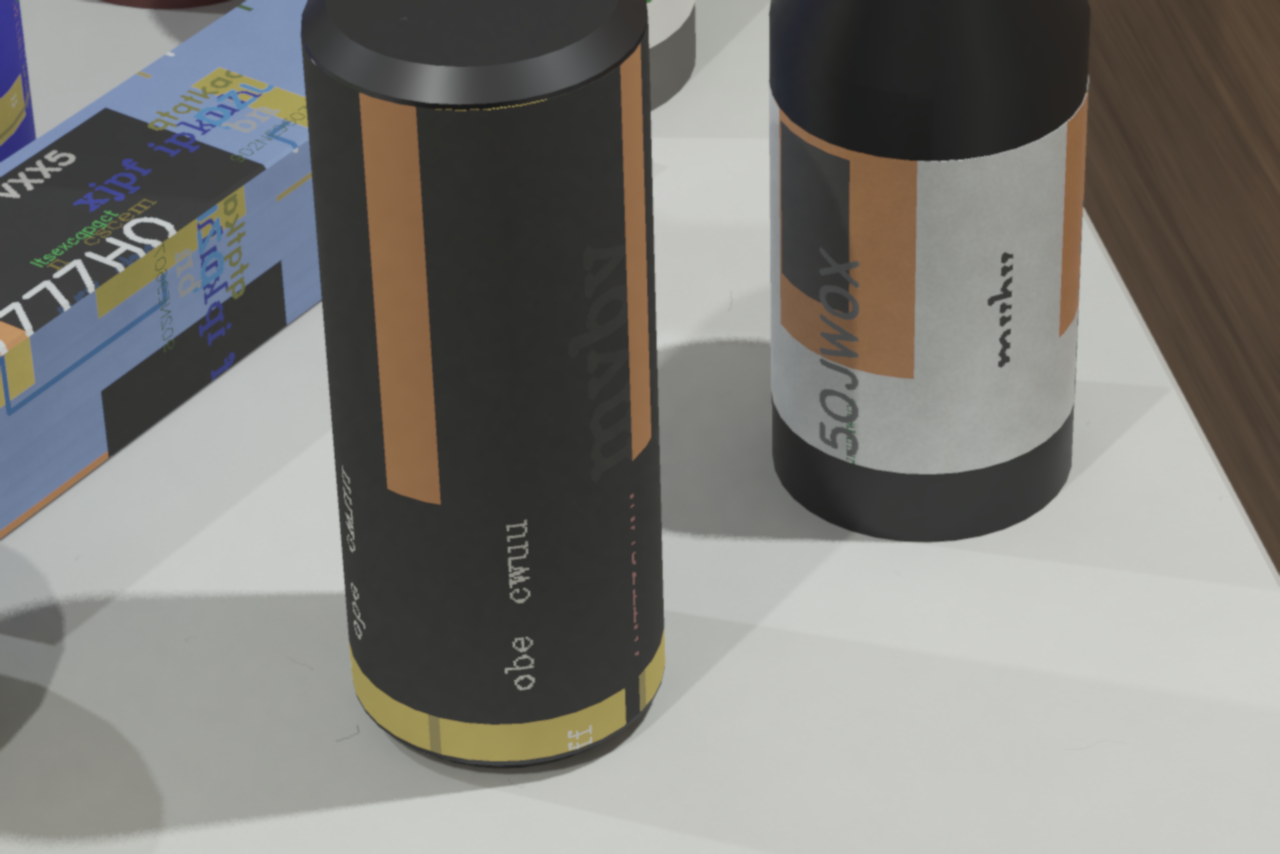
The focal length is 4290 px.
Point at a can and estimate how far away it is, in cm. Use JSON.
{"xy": [491, 365], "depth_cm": 65.9}
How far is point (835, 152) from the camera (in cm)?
71.9
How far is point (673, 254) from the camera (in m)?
0.837
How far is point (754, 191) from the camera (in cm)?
85.6
